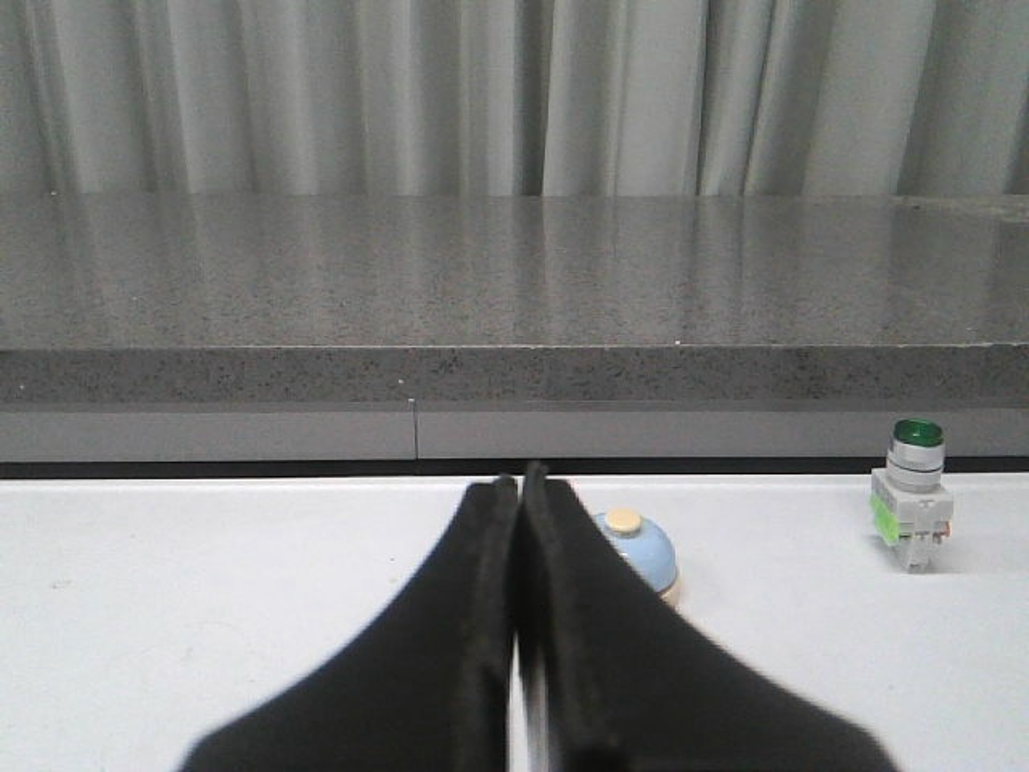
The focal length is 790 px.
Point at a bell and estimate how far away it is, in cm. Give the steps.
Position in the image: (640, 550)
Edge pixels: (610, 508), (676, 578)
Apparent size = sqrt((676 - 610)^2 + (578 - 508)^2) = 96 px
True size: about 4.9 cm
Depth = focal length * true size / apparent size = 790 * 4.9 / 96 = 40.3 cm
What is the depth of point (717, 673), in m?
0.069
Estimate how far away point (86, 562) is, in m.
0.453
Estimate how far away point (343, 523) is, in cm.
49.2
